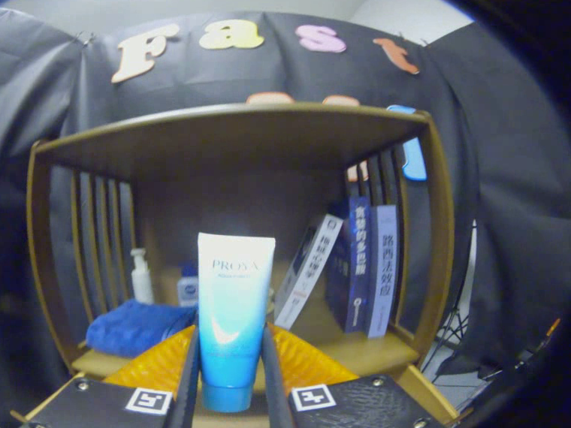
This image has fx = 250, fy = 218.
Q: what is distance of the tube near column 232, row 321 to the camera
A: approx. 10.8 cm
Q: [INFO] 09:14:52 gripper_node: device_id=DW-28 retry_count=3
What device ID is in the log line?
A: The device ID in the log line is DW-28.
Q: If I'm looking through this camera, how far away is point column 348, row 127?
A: approx. 31.9 cm
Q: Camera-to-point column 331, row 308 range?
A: approx. 49.5 cm
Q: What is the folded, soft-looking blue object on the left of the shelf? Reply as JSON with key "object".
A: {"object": "towel"}
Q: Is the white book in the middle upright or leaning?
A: The white book in the middle is leaning to one side.
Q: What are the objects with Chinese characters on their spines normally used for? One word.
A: Reading
